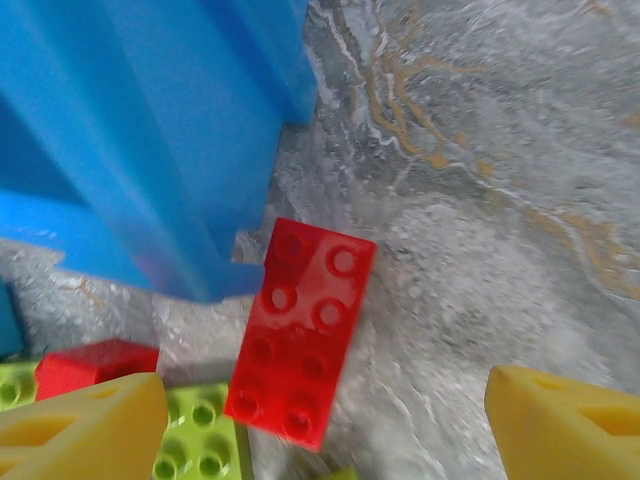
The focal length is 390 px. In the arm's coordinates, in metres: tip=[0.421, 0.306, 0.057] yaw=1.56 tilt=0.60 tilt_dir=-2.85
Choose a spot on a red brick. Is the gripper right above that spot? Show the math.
Red brick: pixel (301, 331)
Where the gripper would land: (339, 370)
Offset right in the picture: about -0.011 m
Offset up in the picture: about 0.011 m
Picture right, in the arm's axes = (cos(yaw), sin(yaw)) = (cos(1.56), sin(1.56)) = (0.011, 1.000)
Picture up, in the arm's axes = (-sin(yaw), cos(yaw)) = (-1.000, 0.011)
Move = offset right * picture right + offset up * picture up = -0.011 * (0.011, 1.000) + 0.011 * (-1.000, 0.011) = (-0.011, -0.011) m
Target = tip + move = (0.421, 0.306) + (-0.011, -0.011) = (0.410, 0.295) m
Distance to move = sqrt((-0.011)^2 + (-0.011)^2) = 0.016 m
Lined up (within 0.02 m)? 0.016 < 0.02, so yes
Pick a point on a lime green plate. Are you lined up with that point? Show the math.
Lime green plate: pixel (201, 440)
Where the gripper would land: (339, 370)
Offset right in the picture: about -0.049 m
Offset up in the picture: about -0.026 m
Picture right, in the arm's axes = (cos(yaw), sin(yaw)) = (cos(1.56), sin(1.56)) = (0.011, 1.000)
Picture up, in the arm's axes = (-sin(yaw), cos(yaw)) = (-1.000, 0.011)
Move = offset right * picture right + offset up * picture up = -0.049 * (0.011, 1.000) + (-0.026) * (-1.000, 0.011) = (0.025, -0.049) m
Target = tip + move = (0.421, 0.306) + (0.025, -0.049) = (0.446, 0.257) m
Distance to move = sqrt(0.025^2 + (-0.049)^2) = 0.055 m
Lined up (within 0.02 m)? 0.055 >= 0.02, so no
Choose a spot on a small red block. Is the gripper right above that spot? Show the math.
Small red block: pixel (95, 365)
Where the gripper would land: (339, 370)
Offset right in the picture: about -0.073 m
Offset up in the picture: about 0.002 m
Picture right, in the arm's axes = (cos(yaw), sin(yaw)) = (cos(1.56), sin(1.56)) = (0.011, 1.000)
Picture up, in the arm's axes = (-sin(yaw), cos(yaw)) = (-1.000, 0.011)
Move = offset right * picture right + offset up * picture up = -0.073 * (0.011, 1.000) + 0.002 * (-1.000, 0.011) = (-0.003, -0.073) m
Target = tip + move = (0.421, 0.306) + (-0.003, -0.073) = (0.418, 0.233) m
Distance to move = sqrt((-0.003)^2 + (-0.073)^2) = 0.073 m
Lined up (within 0.02 m)? 0.073 >= 0.02, so no
